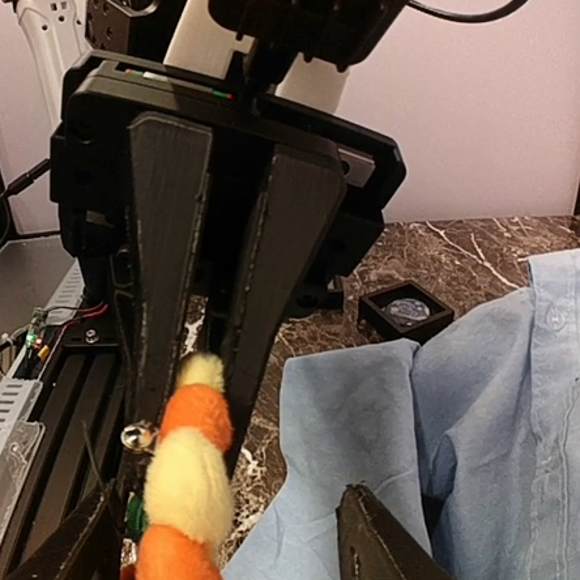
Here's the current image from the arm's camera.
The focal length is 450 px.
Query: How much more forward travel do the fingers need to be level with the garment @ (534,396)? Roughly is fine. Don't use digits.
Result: Eight centimetres
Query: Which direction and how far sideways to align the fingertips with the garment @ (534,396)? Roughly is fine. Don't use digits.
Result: Right by fifteen centimetres
